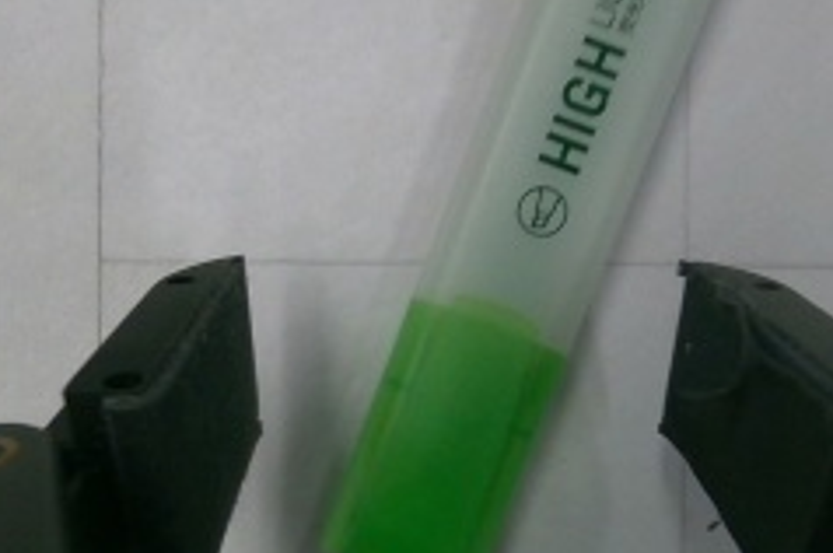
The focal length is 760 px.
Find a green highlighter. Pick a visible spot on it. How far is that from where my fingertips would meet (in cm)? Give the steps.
Where the fingertips would meet: pixel (446, 355), depth ≈ 10.8 cm
Green highlighter: pixel (610, 26), depth ≈ 10.2 cm
Ahead = object depth - fingertip depth = 10.2 - 10.8 = -0.6 cm
Right of the fingertips ≈ 2.2 cm
Down from the fingertips ≈ -4.4 cm
Straight-line distance = √(ahead² + right² + down²) = √((-0.6)² + 2.2² + (-4.4)²) = 5.0 cm
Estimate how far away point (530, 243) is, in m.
0.104
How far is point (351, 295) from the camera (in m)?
0.119
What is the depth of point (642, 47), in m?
0.102
